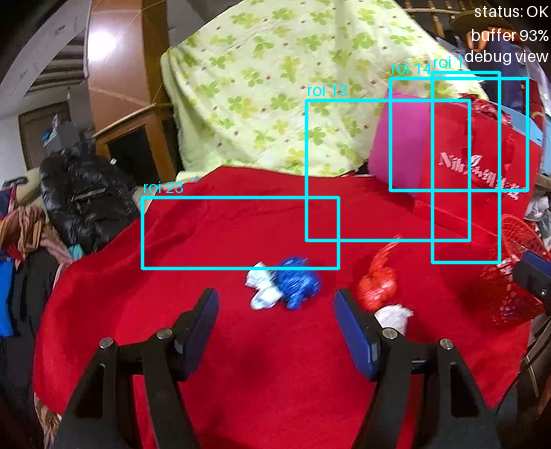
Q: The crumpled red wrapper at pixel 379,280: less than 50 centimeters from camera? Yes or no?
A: yes
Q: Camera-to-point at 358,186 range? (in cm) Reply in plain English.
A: About 69.2 centimeters from the camera.
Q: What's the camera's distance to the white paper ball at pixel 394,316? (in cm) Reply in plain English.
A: Around 24.5 centimeters.
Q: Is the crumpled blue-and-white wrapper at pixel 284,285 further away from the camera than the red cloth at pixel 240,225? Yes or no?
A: no
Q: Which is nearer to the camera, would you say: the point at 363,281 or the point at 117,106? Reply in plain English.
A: That would be the point at 363,281.
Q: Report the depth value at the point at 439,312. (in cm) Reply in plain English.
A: Looks like 26.6 centimeters.
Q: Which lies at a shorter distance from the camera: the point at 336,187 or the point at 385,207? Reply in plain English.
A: The point at 385,207 sits closer.
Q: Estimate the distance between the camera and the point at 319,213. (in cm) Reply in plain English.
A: Depth: 55.8 centimeters.
